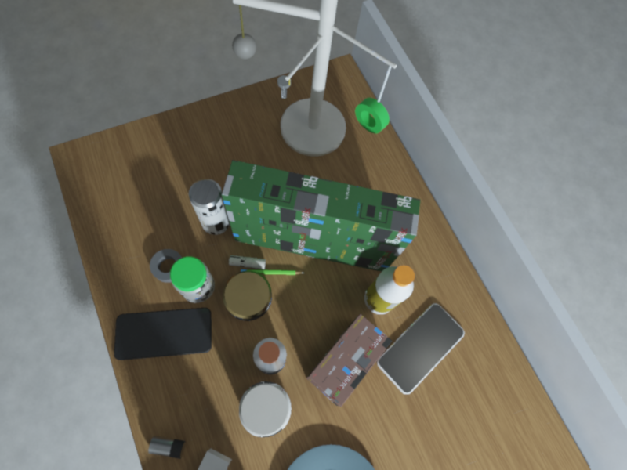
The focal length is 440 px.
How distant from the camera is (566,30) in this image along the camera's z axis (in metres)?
1.97

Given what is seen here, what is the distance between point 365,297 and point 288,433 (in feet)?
0.87

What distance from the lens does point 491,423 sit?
744mm

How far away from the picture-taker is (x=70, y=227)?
1.49 m

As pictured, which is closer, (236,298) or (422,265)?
(236,298)

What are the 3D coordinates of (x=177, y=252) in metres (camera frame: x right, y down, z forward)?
(-0.246, 0.032, 0.787)

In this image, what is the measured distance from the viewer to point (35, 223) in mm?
1482

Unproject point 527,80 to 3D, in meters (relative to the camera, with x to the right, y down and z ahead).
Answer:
(0.908, -0.658, 1.850)

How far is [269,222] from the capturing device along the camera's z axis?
2.289 feet

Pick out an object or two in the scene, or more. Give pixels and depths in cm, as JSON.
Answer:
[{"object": "box", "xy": [349, 360], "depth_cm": 69.5}, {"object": "pencil", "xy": [274, 272], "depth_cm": 80.0}, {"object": "ball", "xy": [244, 46], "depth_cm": 70.7}]

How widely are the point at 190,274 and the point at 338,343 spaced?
26.2 centimetres

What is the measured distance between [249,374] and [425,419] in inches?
12.13

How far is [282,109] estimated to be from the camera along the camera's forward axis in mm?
931

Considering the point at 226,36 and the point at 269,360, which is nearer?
the point at 269,360

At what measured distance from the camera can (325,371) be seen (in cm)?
68.7

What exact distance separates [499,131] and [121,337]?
1.59 metres

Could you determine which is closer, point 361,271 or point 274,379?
point 274,379

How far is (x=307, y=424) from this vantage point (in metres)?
0.72
